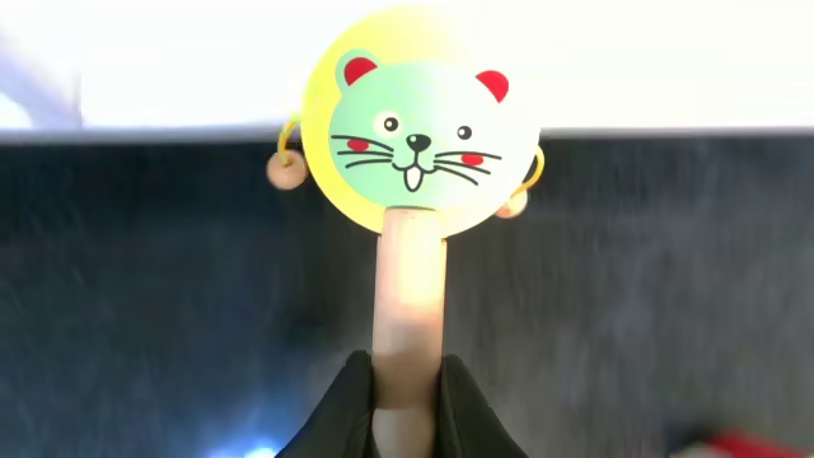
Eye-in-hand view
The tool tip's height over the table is 13.8 cm.
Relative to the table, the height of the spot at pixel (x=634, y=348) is 0.0 cm.
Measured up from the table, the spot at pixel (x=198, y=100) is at 8.4 cm.
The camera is 23.9 cm above the table.
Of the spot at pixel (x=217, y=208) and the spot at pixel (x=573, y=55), the spot at pixel (x=573, y=55) is higher.
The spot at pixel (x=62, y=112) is 8.9 cm above the table.
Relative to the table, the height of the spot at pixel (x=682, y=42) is 7.9 cm.
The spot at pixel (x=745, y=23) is 7.9 cm above the table.
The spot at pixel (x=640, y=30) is 8.0 cm above the table.
